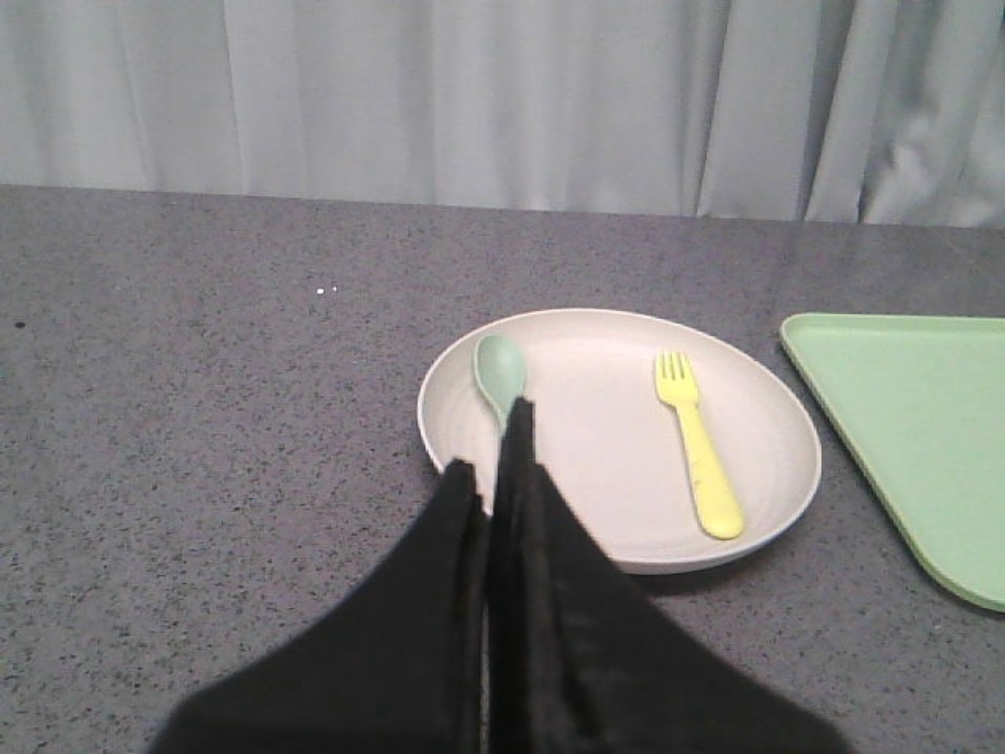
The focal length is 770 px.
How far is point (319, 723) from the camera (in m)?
0.056
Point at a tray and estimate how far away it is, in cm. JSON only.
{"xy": [908, 388], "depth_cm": 52.2}
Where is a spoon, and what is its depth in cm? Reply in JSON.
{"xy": [500, 369], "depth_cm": 48.6}
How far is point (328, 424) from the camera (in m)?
0.461
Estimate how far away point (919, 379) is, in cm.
53.2
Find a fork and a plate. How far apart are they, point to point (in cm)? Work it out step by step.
Fork: at (719, 517), depth ≈ 40.2 cm
Plate: at (608, 439), depth ≈ 46.1 cm
Offset in the image plane ≈ 6.0 cm
Depth offset = 46.1 − 40.2 = 5.9 cm
Total distance = √(offset in the image plane² + depth offset²) = √(6.0² + 5.9²) = 8.4 cm
